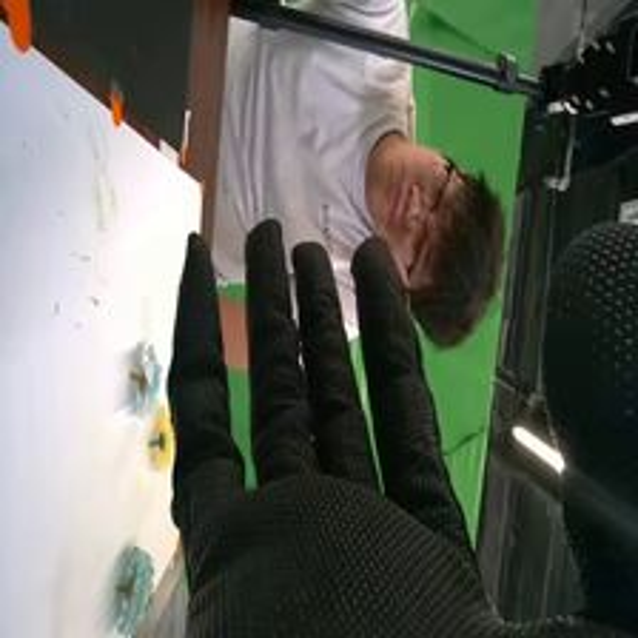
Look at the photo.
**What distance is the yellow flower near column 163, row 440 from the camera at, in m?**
I'd estimate 0.351 m.

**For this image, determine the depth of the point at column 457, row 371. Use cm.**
That's 150.1 cm.

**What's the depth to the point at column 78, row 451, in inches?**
The camera is 9.2 in from the point at column 78, row 451.

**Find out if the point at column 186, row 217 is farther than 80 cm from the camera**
no

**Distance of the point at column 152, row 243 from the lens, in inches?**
Roughly 12.3 in from the viewpoint.

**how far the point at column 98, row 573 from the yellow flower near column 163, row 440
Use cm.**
approx 9.6 cm

